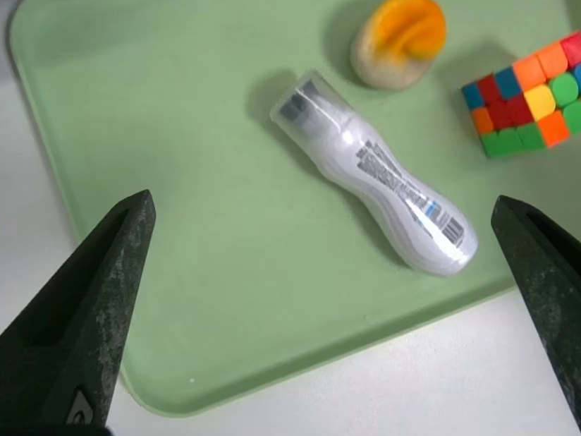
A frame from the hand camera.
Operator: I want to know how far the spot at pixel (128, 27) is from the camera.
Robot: roughly 0.279 metres
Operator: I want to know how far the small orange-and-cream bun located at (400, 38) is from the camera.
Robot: roughly 0.272 metres
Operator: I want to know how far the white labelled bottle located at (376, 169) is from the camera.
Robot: roughly 0.269 metres
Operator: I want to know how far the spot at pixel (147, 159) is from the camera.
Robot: roughly 0.280 metres
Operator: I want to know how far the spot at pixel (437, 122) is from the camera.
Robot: roughly 0.319 metres
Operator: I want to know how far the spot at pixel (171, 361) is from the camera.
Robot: roughly 0.282 metres
